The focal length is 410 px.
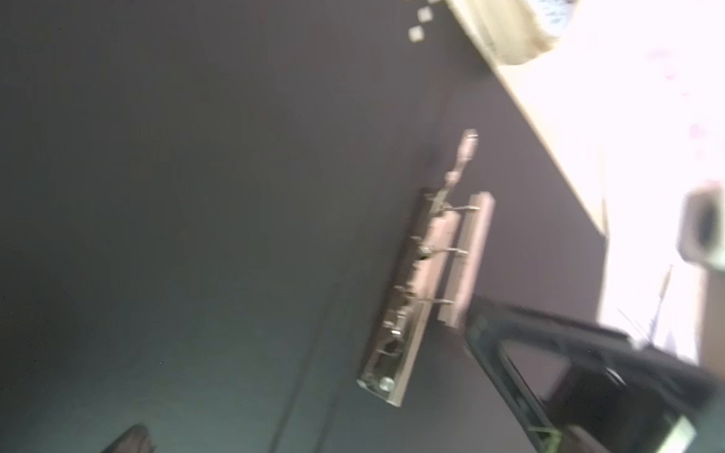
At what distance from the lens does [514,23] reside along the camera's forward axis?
0.819ft

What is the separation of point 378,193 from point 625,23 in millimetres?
430

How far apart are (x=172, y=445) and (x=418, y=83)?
18.5cm

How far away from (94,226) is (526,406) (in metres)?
0.159

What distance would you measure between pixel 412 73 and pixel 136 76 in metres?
0.134

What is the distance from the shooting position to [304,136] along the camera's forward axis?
16.8cm

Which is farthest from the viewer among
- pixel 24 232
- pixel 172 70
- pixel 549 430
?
pixel 549 430

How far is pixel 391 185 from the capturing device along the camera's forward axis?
0.655ft

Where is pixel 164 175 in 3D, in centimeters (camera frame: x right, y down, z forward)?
(-6.4, -1.6, 13.2)

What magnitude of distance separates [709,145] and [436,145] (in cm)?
62.9

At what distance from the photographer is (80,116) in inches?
4.61

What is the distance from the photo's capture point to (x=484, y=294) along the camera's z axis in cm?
24.6

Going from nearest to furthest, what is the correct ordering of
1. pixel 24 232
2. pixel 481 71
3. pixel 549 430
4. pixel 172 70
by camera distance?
pixel 24 232, pixel 172 70, pixel 549 430, pixel 481 71

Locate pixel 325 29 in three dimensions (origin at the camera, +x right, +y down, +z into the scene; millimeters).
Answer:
(-16, -81, 178)

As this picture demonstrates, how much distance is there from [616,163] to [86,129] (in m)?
0.437

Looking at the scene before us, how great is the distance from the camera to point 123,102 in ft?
0.408

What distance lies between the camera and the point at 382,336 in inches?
7.53

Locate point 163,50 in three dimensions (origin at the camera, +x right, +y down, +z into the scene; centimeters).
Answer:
(-6.6, -5.5, 13.3)

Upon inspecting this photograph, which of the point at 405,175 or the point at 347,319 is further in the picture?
the point at 405,175

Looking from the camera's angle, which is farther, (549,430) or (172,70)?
(549,430)

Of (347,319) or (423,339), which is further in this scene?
(423,339)

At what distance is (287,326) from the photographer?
6.26 inches

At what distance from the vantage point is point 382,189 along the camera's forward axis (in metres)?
0.196
